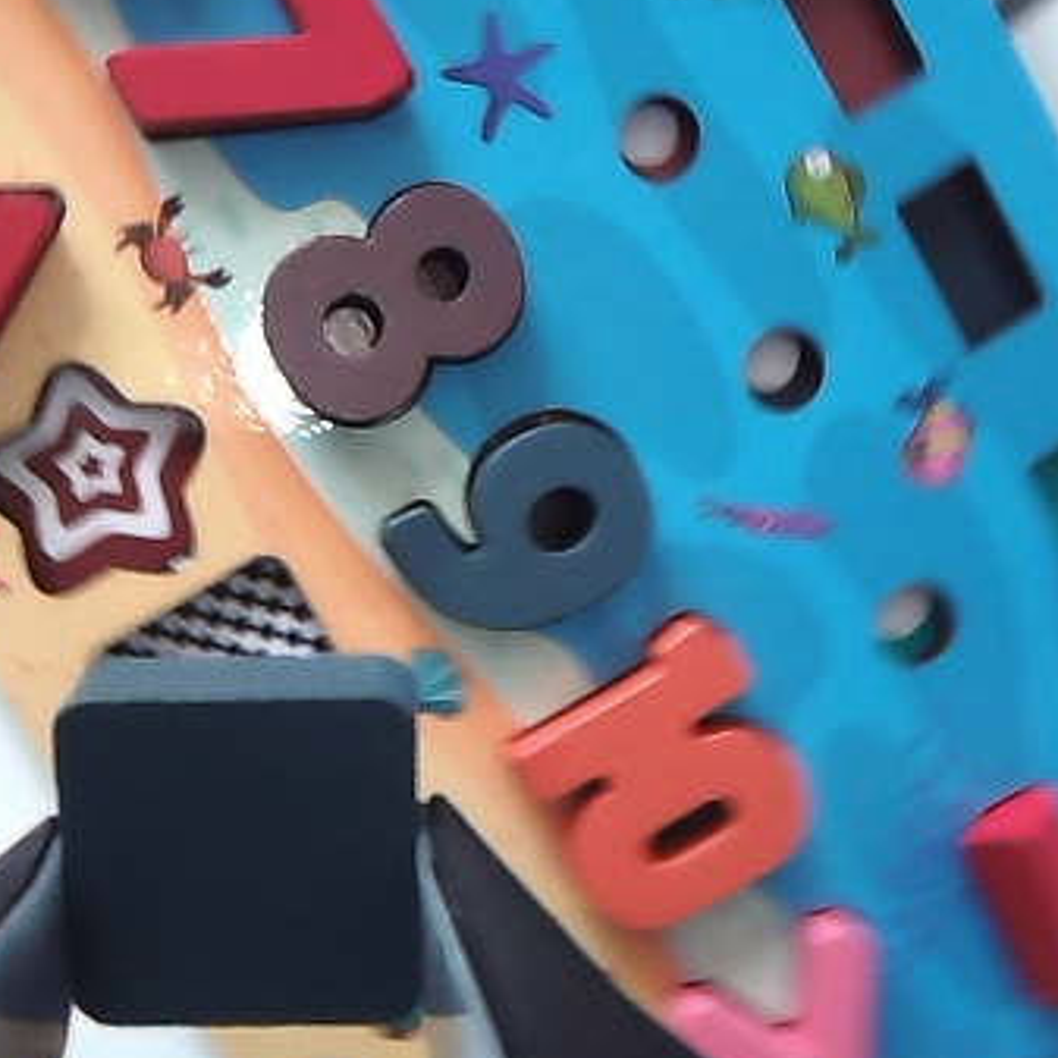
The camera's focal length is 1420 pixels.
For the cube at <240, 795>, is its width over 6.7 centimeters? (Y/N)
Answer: N.
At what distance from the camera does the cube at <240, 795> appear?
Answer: 11.2 centimeters.
